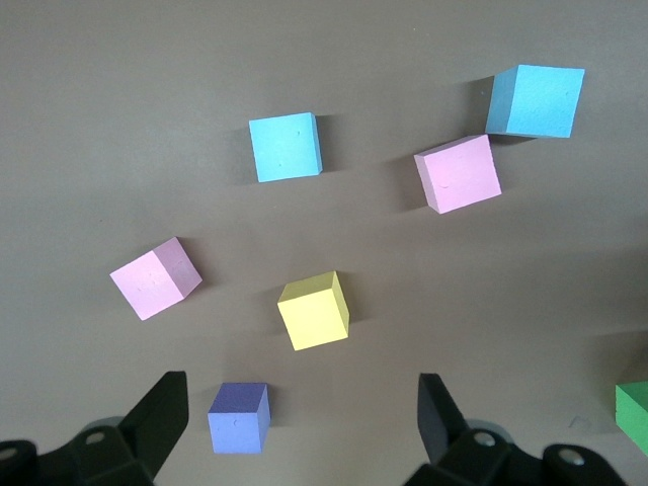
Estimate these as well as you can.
### Measure the straight-line distance from the point at column 88, row 310 to the purple cube at column 238, row 418. Reply in plain English.
About 0.240 m.

### Is the yellow block at column 315, row 309 out past 0.7 m from the camera?
no

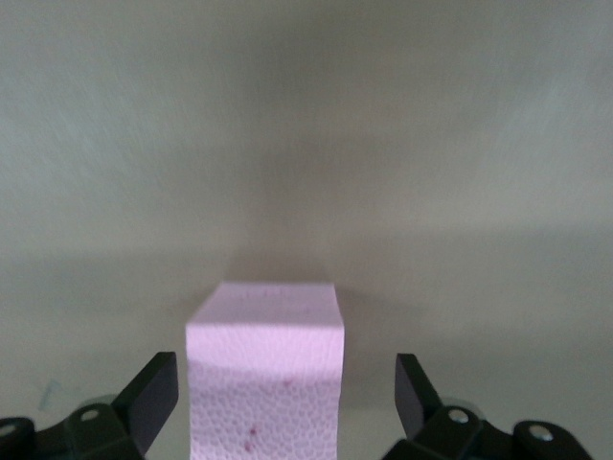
### Measure the straight-line distance from the pink foam cube at column 265, row 379 to the point at column 340, row 67. Reply in plain English.
About 0.148 m.

### Is the pink foam cube at column 265, row 379 out past 0.08 m from the camera?
yes

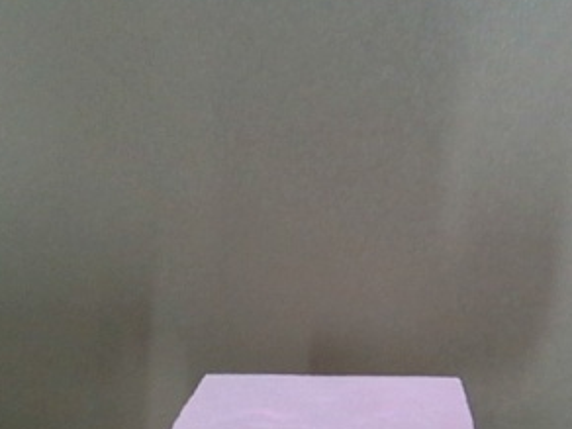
### Measure the straight-line distance from the point at column 351, row 241 to the point at column 379, row 288. Reply in plain English.
About 0.014 m.

### Is the point at column 433, row 428 out past 0.1 m from the camera?
yes

